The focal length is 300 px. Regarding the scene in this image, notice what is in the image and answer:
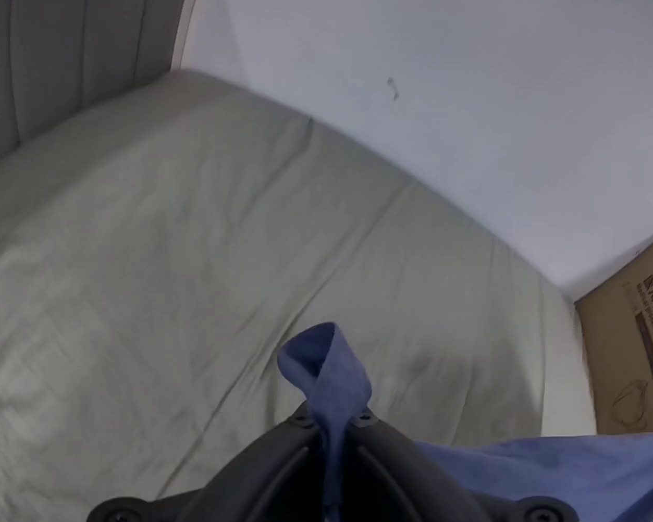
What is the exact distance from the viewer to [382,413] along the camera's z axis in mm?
320

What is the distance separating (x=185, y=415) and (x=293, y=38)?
771mm

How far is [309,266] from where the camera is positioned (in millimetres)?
410

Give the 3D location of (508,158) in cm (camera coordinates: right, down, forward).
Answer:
(45.2, -26.5, 62.7)

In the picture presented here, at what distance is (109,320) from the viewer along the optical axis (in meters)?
0.258

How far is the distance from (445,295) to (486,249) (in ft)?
0.900

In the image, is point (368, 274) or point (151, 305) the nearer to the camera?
point (151, 305)

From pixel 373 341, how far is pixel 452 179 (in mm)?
543

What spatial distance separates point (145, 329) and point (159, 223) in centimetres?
14.9

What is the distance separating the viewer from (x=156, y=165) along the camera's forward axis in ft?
1.347

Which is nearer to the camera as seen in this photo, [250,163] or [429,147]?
[250,163]

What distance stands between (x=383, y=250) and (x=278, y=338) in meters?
0.248

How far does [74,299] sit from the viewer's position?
251mm

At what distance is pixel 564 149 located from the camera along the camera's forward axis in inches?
21.63

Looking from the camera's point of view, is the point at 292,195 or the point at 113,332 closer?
the point at 113,332

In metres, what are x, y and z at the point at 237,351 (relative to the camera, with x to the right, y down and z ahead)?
(-0.096, 0.097, 0.301)

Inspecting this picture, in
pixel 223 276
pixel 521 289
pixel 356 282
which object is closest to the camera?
pixel 223 276

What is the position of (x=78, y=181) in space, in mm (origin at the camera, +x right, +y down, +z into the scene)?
(-370, -126, 335)

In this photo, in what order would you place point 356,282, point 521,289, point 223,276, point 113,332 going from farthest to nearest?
point 521,289 → point 356,282 → point 223,276 → point 113,332

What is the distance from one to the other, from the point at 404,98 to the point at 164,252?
1.997ft

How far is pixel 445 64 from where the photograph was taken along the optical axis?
0.537 m

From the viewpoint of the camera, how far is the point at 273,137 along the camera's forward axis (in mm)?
574

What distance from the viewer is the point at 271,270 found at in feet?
1.251
